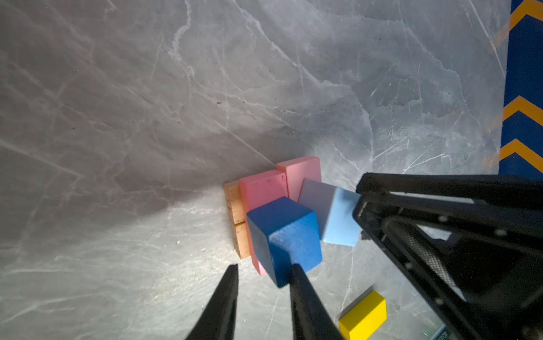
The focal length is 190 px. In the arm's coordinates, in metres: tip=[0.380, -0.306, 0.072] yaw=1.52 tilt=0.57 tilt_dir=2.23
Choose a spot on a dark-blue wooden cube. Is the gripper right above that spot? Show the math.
Dark-blue wooden cube: pixel (282, 224)
Spot straight below the gripper: (236, 239)
Offset right in the picture: about 0.010 m
Offset up in the picture: about 0.024 m
Picture right, in the arm's axes = (cos(yaw), sin(yaw)) = (cos(1.52), sin(1.52)) = (0.051, 0.999)
Picture up, in the arm's axes = (-sin(yaw), cos(yaw)) = (-0.999, 0.051)
Move = offset right * picture right + offset up * picture up = 0.010 * (0.051, 0.999) + 0.024 * (-0.999, 0.051) = (-0.023, 0.011) m
Goal = tip + move = (0.380, -0.306) + (-0.023, 0.011) = (0.357, -0.295) m
Distance to move = sqrt((-0.023)^2 + 0.011^2) = 0.025 m
Lined up (within 0.02 m)? 0.025 >= 0.02, so no
